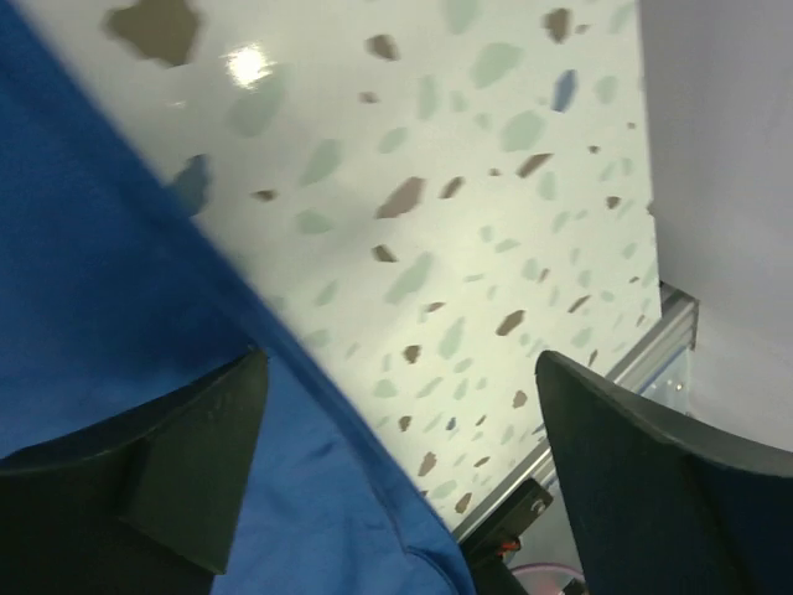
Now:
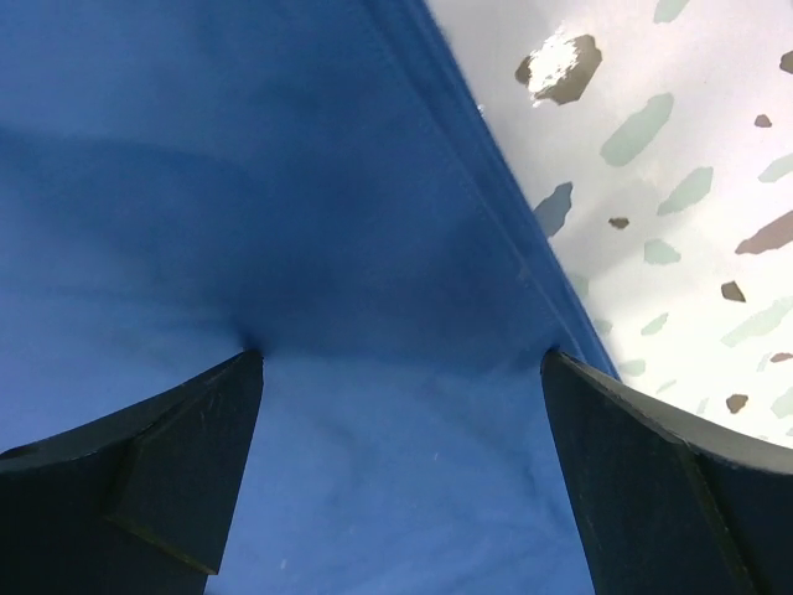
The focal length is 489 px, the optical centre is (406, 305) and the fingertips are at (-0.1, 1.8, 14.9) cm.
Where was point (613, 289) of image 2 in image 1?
[277, 263]
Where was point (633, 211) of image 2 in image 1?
[276, 182]
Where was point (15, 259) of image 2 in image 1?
out of view
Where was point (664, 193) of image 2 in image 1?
[302, 164]
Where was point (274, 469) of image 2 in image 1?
out of view
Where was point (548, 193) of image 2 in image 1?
[181, 168]
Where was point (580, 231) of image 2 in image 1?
[228, 207]
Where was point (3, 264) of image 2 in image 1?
out of view
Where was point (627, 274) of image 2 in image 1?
[286, 247]
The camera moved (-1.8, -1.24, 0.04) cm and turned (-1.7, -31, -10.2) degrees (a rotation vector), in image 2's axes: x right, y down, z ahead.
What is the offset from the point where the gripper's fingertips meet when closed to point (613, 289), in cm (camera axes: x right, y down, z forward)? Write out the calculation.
Same point in image 1: (277, 263)
Lens distortion: small
Corrected for the turn = (277, 263) rotated by (1.7, 31, 10.2) degrees = (558, 249)
Parallax in x = 558 - 613 = -55 px
Pixels from centre = 558 - 406 = 152 px
Depth = (focal length * move right - pixels from centre * move ahead) / parallax = (489 * (-1.8) - 152 * 0.04) / (-55) = (-880.2 - 6.08) / (-55) = -886.28 / (-55) = 16.1 cm
Right of the camera = (x - centre x) * depth / focal length = (613 - 406) * 16.1 / 489 = 6.8 cm
Down from the camera = (y - centre y) * depth / focal length = (289 - 305) * 16.1 / 489 = -0.5 cm
From the fingertips = (right, down, depth) - fingertips = (6.8, -0.5, 16.1) - (-0.1, 1.8, 14.9) = (6.9, -2.3, 1.2) cm
Between the fingers? no
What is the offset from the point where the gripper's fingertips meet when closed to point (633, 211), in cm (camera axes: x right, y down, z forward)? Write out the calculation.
Same point in image 1: (276, 182)
Lens distortion: small
Corrected for the turn = (276, 182) rotated by (1.7, 31, 10.2) degrees = (572, 167)
Parallax in x = 572 - 633 = -61 px
Pixels from centre = 572 - 406 = 166 px
Depth = (focal length * move right - pixels from centre * move ahead) / parallax = (489 * (-1.8) - 166 * 0.04) / (-61) = (-880.2 - 6.64) / (-61) = -886.84 / (-61) = 14.5 cm
Right of the camera = (x - centre x) * depth / focal length = (633 - 406) * 14.5 / 489 = 6.7 cm
Down from the camera = (y - centre y) * depth / focal length = (211 - 305) * 14.5 / 489 = -2.8 cm
From the fingertips = (right, down, depth) - fingertips = (6.7, -2.8, 14.5) - (-0.1, 1.8, 14.9) = (6.8, -4.6, -0.4) cm
Between the fingers? no
